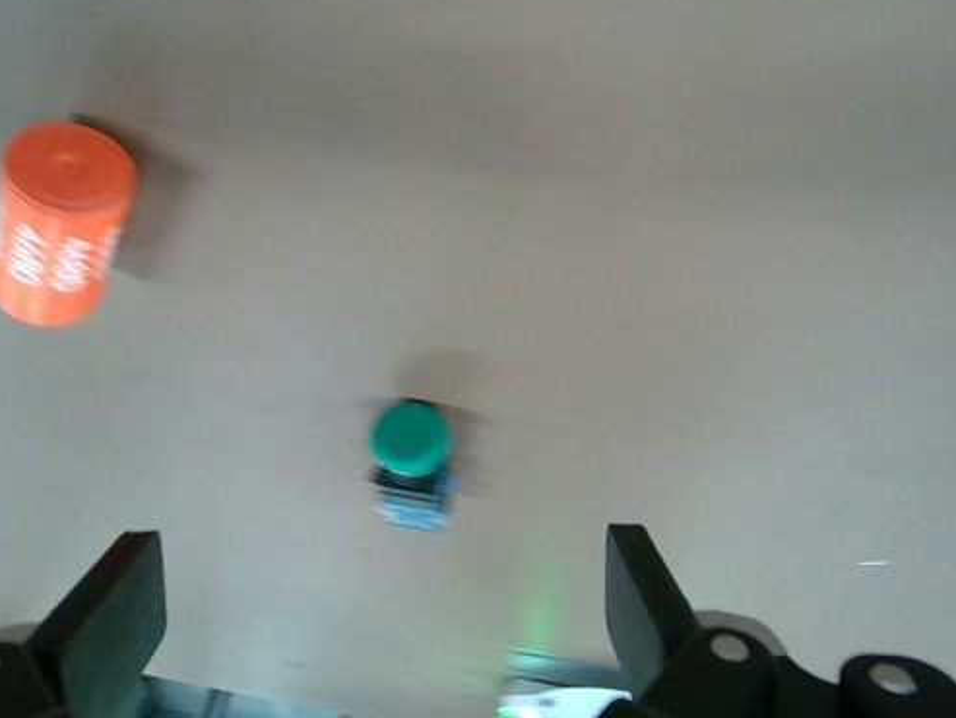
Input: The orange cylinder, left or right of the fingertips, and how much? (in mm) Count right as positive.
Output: -129
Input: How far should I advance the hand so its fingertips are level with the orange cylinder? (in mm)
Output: 117
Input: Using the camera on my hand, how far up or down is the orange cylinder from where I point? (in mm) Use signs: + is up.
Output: +66
